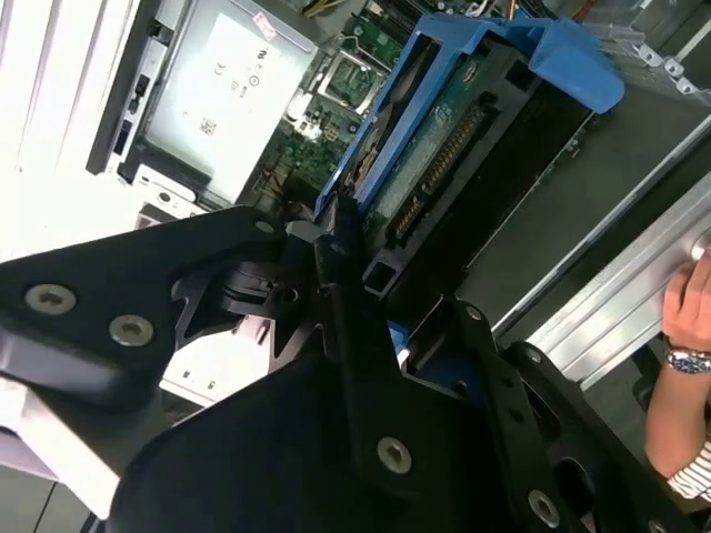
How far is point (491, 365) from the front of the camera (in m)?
0.10

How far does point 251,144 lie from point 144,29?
0.09 metres

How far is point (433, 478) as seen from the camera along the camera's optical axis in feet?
0.22

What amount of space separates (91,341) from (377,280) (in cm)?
8.0

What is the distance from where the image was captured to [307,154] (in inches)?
17.95

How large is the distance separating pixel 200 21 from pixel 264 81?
51 mm

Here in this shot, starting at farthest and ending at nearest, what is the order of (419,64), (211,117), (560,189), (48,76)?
(48,76) → (560,189) → (211,117) → (419,64)

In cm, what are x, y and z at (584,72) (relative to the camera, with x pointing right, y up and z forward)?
(5.1, 4.2, 9.6)

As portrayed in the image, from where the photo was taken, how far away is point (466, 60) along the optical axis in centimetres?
12.7

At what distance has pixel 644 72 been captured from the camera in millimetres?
324

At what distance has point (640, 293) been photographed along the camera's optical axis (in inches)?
21.48

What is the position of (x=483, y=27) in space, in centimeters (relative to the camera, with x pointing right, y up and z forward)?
(3.5, 6.4, 11.8)

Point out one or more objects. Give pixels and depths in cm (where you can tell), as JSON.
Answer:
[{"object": "disk", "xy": [444, 121]}, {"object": "wristwatch", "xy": [682, 354], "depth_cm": 56.1}]

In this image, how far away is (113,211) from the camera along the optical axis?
52.0cm

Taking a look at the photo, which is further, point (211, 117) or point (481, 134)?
point (211, 117)

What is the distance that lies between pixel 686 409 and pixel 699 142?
1.660 feet

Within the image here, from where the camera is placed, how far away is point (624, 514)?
80 mm

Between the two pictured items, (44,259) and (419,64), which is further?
(419,64)
